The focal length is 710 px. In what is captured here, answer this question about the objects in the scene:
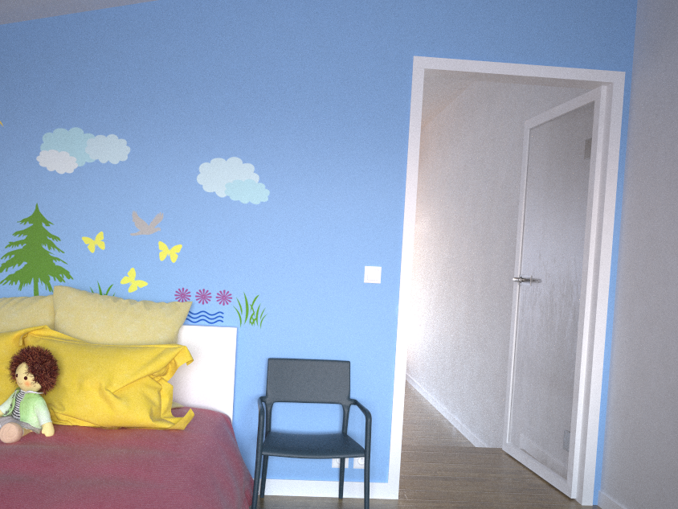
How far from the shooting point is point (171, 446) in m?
2.47

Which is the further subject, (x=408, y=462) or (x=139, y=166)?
(x=408, y=462)

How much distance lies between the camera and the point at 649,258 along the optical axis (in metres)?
3.22

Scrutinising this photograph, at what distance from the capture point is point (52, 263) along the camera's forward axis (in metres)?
3.30

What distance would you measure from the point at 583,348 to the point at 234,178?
1915 mm

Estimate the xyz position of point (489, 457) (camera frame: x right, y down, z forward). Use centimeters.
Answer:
(92, 124, 428)

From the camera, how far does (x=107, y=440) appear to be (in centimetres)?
248

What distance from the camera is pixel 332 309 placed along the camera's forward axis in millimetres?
3402

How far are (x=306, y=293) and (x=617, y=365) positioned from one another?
1541 mm

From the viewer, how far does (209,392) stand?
3268mm

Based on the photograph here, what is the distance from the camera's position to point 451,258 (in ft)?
22.7

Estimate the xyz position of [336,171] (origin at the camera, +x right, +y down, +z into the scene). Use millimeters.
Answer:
(-10, -391, 3408)

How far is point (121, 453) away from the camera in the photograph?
2.31 metres

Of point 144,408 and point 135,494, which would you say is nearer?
point 135,494

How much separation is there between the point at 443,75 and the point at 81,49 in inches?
67.4

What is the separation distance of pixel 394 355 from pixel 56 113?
1940 mm

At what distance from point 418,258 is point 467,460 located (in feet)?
14.9

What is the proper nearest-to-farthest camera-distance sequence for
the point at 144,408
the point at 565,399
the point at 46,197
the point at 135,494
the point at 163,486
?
the point at 135,494 → the point at 163,486 → the point at 144,408 → the point at 46,197 → the point at 565,399

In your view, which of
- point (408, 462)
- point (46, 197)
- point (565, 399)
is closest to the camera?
point (46, 197)

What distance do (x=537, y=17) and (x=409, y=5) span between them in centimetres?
62

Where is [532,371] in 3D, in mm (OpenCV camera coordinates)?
(1130, 682, 4143)

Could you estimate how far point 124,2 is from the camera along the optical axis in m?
3.30

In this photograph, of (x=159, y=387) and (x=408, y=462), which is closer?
(x=159, y=387)
